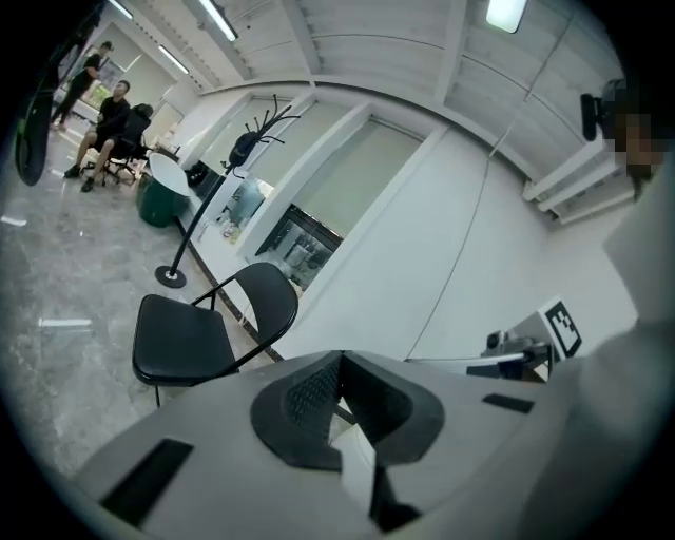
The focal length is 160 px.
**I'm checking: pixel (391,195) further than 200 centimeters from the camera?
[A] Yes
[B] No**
B

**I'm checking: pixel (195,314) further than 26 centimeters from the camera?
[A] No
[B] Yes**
B

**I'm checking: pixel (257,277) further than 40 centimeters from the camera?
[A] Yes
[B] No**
A

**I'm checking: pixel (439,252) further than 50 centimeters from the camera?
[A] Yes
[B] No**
A

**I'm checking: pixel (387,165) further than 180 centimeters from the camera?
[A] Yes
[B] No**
B

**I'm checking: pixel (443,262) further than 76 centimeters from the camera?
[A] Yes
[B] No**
A

